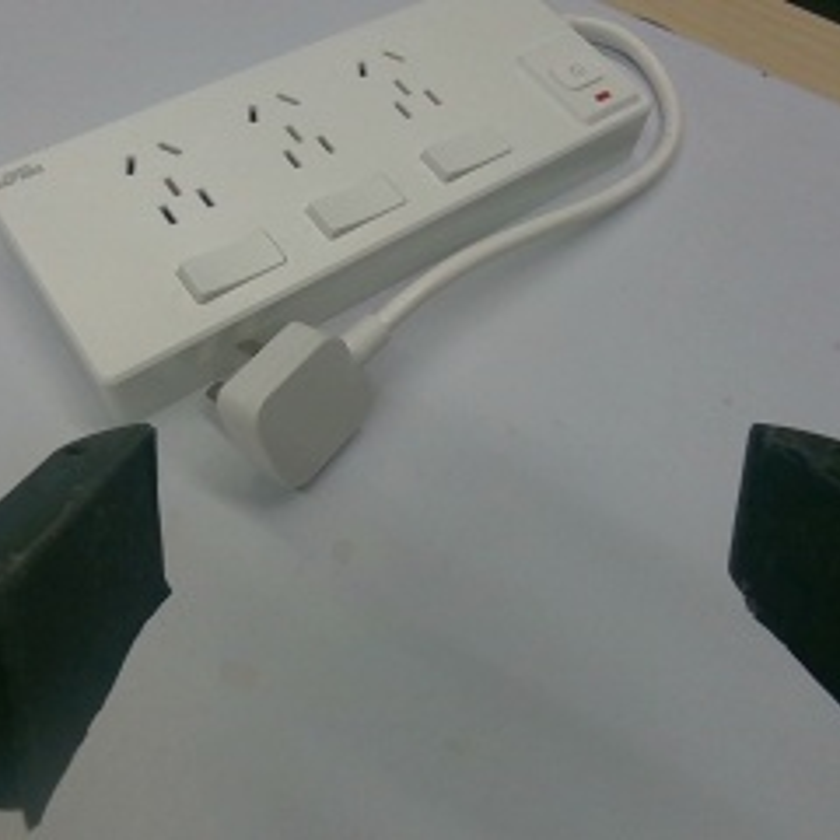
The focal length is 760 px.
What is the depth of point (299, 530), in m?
0.21
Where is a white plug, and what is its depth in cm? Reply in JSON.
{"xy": [292, 400], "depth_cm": 19.6}
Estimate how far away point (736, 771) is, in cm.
19.5
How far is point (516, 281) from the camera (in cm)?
25.8
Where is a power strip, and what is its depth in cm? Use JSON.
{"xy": [215, 218], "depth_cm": 22.8}
